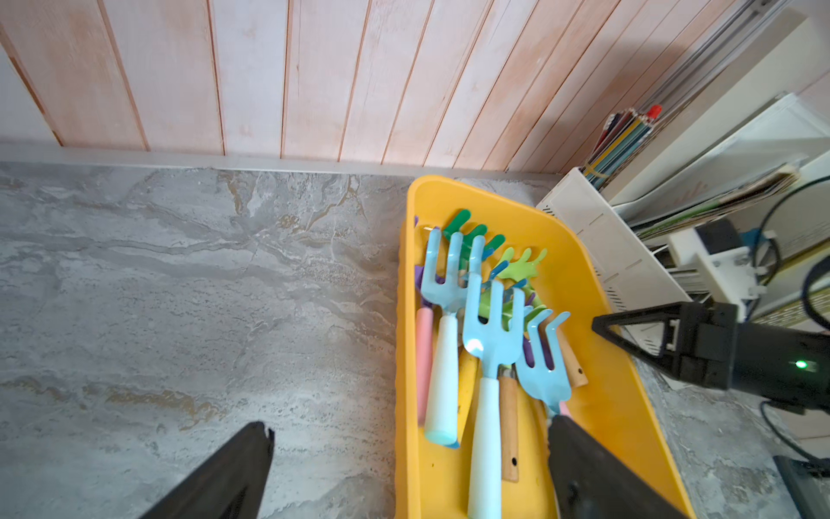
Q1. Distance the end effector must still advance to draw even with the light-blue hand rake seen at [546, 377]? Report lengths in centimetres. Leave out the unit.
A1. 14.7

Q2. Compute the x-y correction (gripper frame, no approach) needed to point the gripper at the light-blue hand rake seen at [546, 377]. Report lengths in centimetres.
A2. right: 13.7, then down: 13.6

